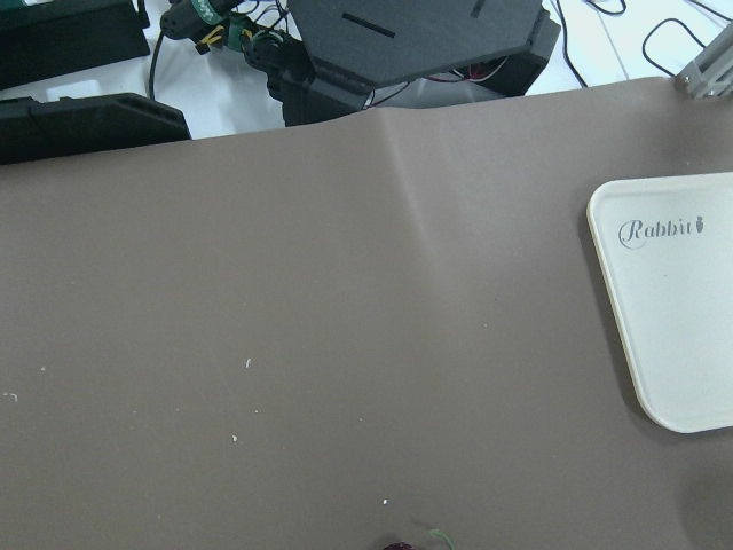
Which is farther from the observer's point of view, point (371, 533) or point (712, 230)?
point (712, 230)

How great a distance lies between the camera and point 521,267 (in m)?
0.453

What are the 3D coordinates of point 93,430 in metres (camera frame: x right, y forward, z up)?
(-0.195, 0.379, -0.109)

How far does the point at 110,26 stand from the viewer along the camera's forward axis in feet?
1.822

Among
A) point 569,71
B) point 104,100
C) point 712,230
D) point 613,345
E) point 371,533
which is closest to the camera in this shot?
point 371,533

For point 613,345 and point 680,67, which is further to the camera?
point 680,67

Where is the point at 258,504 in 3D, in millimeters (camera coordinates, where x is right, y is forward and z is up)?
(-77, 375, -160)

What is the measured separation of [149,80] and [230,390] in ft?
1.255

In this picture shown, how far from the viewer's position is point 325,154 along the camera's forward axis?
468 millimetres

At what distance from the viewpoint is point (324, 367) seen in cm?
41.0

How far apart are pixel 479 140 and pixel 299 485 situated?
331 mm

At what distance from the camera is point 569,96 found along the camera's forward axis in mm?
515

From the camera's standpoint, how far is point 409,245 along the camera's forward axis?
1.472 feet

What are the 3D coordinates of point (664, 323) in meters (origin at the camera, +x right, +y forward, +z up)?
(0.252, 0.450, -0.039)

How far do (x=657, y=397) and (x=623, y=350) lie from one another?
0.045 m

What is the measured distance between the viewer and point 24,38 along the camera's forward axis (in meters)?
0.530

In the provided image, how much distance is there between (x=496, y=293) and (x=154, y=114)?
0.319 meters

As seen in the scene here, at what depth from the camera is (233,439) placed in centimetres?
38.7

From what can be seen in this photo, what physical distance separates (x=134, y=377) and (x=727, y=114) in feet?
1.961

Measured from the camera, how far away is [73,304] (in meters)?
0.406

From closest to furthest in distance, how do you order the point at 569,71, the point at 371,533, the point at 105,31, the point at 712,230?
the point at 371,533, the point at 712,230, the point at 105,31, the point at 569,71

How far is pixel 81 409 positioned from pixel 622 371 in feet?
1.367

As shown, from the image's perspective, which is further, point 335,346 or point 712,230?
point 712,230
